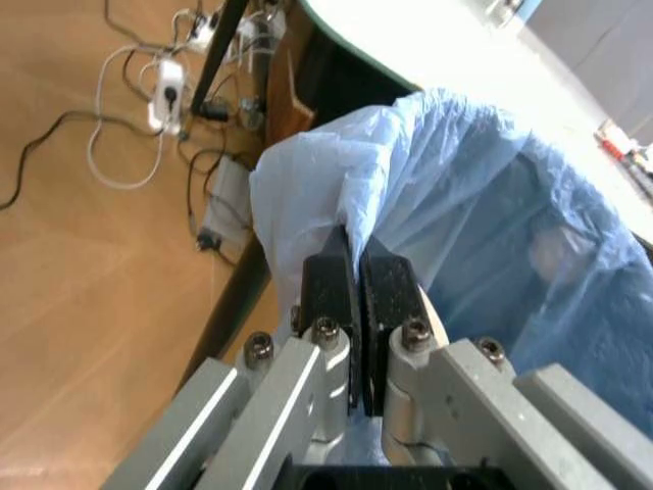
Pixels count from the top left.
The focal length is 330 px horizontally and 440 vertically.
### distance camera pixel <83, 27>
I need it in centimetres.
107.5

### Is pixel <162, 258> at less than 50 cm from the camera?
no

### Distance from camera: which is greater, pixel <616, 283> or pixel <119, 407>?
pixel <119, 407>

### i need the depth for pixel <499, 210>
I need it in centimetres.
20.6

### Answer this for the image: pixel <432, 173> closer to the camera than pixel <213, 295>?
yes

